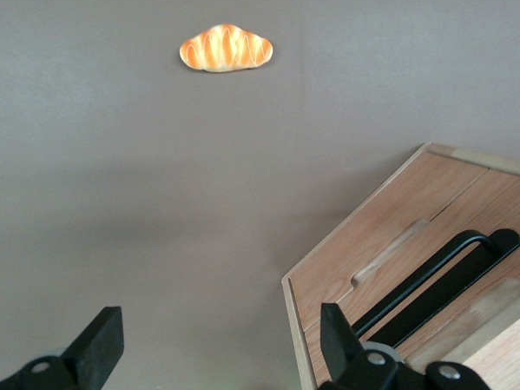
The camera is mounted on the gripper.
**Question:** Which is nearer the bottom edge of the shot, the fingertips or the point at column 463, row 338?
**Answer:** The point at column 463, row 338 is nearer the bottom of the shot than the fingertips.

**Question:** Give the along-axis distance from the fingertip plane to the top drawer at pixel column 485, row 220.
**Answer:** Ignoring sideways offset, the top drawer at pixel column 485, row 220 is ahead of the fingertips along the gripper's pointing direction by 17.3 cm.

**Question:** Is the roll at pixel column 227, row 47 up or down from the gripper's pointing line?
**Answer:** In the gripper's own frame, pointing straight at the roll at pixel column 227, row 47 requires the gripper to move up.

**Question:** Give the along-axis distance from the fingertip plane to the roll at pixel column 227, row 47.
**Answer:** Ignoring sideways offset, the roll at pixel column 227, row 47 is ahead of the fingertips along the gripper's pointing direction by 35.0 cm.

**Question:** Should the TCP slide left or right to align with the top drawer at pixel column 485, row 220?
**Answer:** For alignment with the top drawer at pixel column 485, row 220, the direction of travel is right.

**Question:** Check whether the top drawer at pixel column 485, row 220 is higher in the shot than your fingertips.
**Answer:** Yes.

